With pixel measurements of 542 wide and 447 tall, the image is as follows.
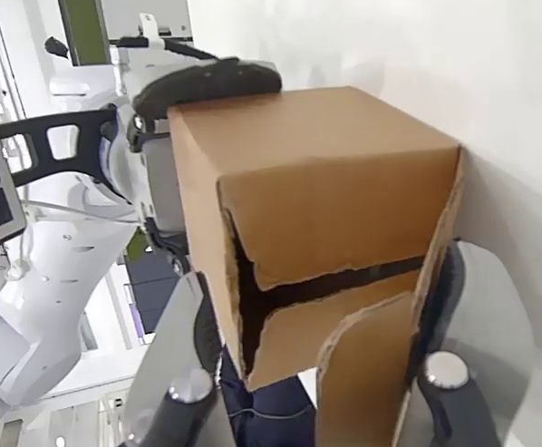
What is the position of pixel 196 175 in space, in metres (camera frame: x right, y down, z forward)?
(-0.023, -0.015, 0.137)

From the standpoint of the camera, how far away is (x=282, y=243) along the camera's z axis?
11.8 centimetres

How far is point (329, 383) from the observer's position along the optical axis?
0.310 ft

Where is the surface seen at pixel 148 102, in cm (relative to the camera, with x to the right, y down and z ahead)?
(-4.5, -4.4, 16.9)

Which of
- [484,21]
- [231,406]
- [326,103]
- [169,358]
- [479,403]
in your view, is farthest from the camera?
[231,406]

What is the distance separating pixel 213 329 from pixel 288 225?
3.3 cm

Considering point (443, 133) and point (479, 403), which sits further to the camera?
point (443, 133)

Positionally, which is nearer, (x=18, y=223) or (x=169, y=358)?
(x=169, y=358)

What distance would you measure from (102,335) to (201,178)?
6.663 m

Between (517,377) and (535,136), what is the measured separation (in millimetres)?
64

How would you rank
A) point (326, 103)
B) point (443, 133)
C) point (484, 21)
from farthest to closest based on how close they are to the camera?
point (326, 103) > point (443, 133) > point (484, 21)

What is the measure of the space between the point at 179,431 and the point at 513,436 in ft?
0.385

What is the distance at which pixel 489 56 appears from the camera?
4.62 inches

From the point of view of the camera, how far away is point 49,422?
592.6 centimetres

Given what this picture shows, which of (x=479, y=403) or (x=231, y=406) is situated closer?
(x=479, y=403)

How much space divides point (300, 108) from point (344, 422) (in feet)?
0.352

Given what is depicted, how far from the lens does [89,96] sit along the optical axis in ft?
0.996

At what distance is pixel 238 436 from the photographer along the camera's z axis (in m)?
0.800

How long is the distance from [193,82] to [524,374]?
14.2cm

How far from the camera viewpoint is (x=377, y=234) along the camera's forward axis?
0.415 feet

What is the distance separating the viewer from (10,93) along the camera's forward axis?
6595 millimetres

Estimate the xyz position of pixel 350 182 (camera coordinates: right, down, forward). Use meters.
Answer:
(0.021, -0.012, 0.119)

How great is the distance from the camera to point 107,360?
614.9cm
